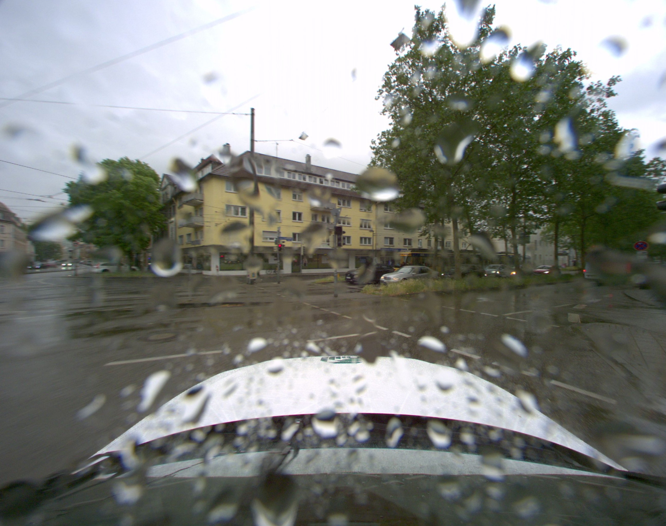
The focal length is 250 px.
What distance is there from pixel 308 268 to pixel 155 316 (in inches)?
1070

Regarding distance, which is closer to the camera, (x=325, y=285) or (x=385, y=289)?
(x=385, y=289)

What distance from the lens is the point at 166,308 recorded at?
27.1ft

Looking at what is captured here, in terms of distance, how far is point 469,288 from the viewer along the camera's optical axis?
14.2 m

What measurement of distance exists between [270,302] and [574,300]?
12.7 meters

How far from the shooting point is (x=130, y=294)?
11.4 metres

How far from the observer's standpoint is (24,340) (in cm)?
468

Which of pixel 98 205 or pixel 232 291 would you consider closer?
pixel 232 291

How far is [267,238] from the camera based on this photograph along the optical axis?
31.3 m

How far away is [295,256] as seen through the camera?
33.2m

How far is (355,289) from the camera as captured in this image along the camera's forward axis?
1484cm

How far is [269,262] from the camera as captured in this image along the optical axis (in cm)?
3135

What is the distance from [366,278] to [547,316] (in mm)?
11418

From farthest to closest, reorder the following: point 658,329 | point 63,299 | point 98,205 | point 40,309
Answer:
point 98,205
point 63,299
point 40,309
point 658,329

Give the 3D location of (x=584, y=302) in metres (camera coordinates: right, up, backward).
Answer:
(10.13, -1.65, -10.24)

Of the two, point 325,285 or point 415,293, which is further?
point 325,285

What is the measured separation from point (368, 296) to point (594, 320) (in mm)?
7531

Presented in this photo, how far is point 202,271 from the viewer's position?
32398 millimetres

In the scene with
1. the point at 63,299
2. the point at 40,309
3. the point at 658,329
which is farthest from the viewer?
the point at 63,299

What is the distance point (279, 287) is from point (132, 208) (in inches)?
903

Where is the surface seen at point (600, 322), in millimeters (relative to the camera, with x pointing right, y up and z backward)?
(6525, -1498, -6187)

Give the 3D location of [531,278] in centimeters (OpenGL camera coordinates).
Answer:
(1436, -127, -1845)

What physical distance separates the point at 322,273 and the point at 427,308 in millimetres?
26295
